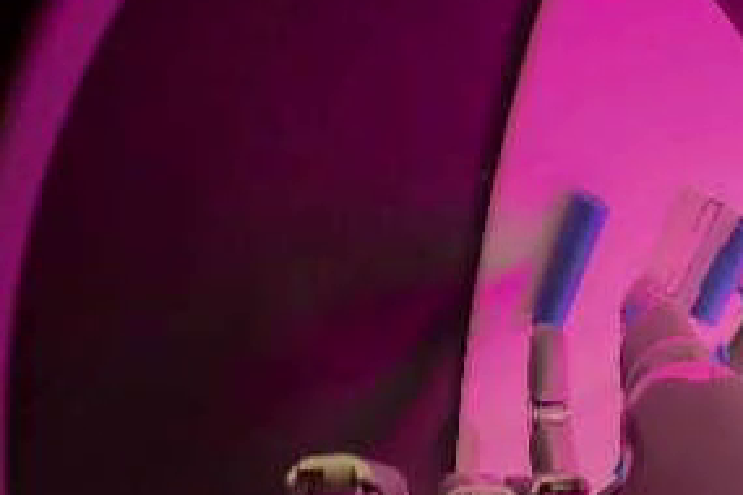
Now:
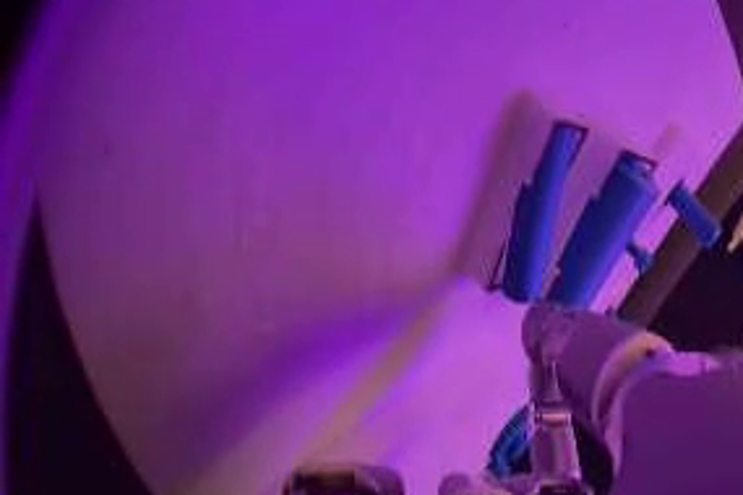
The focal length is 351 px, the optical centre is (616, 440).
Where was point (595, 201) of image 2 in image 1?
[724, 245]
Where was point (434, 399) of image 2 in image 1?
[607, 375]
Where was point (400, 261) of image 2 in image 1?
[621, 264]
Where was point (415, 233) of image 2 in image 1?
[631, 249]
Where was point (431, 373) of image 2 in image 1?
[612, 352]
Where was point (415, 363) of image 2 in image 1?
[608, 338]
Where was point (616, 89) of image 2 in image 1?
[734, 176]
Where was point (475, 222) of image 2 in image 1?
[657, 251]
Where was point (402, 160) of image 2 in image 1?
[636, 207]
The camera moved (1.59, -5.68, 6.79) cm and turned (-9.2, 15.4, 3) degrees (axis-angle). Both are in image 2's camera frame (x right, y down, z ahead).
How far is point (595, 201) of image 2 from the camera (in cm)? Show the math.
In image 1: (724, 245)
Lens distortion: too large to triangulate
Depth: about 12.2 cm
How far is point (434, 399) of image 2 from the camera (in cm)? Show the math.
In image 1: (607, 375)
Lens distortion: too large to triangulate
Depth: about 15.9 cm
